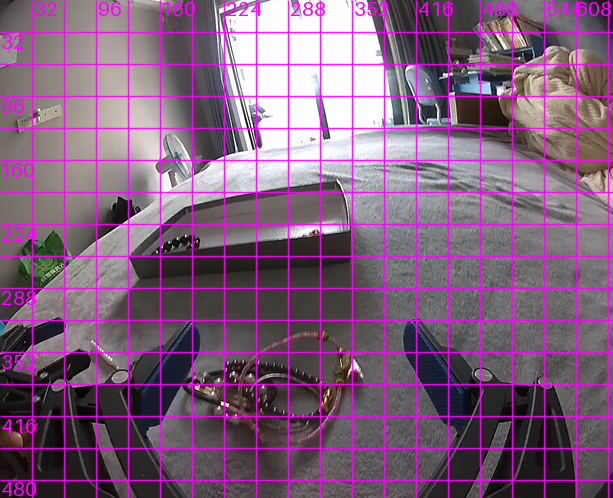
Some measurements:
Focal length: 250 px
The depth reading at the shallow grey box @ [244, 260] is 0.27 m.
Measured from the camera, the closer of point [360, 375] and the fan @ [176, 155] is point [360, 375].
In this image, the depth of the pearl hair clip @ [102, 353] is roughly 0.17 m.
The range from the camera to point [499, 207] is 0.31 m.
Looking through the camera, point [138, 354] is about 0.18 m away.
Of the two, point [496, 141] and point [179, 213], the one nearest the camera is point [179, 213].
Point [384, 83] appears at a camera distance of 2.12 m.
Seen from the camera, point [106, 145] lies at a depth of 1.24 m.
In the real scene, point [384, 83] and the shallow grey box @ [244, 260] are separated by 2.68 m, point to point.
